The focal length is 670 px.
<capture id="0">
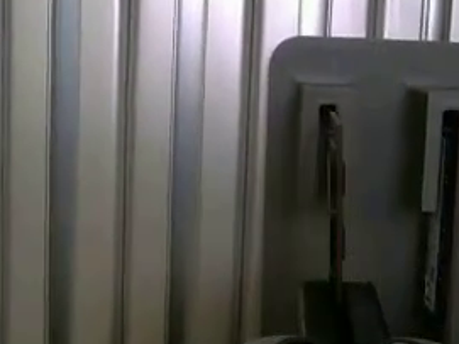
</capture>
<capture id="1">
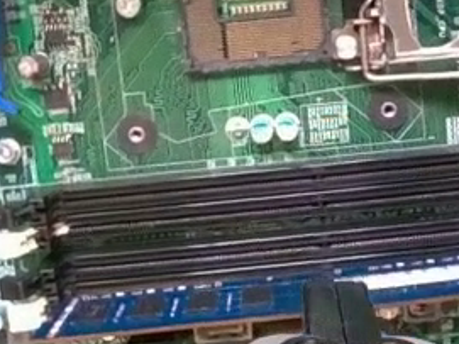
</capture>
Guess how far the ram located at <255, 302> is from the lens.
About 188 mm from the camera.
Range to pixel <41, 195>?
That's 205 mm.
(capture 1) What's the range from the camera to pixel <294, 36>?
Around 191 mm.
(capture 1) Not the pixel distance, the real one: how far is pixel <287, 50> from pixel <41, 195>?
84 mm
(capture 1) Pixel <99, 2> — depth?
Roughly 195 mm.
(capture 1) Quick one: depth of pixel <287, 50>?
192 mm from the camera.
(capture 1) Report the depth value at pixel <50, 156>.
I'd estimate 205 mm.
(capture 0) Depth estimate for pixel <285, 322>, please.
223 mm or so.
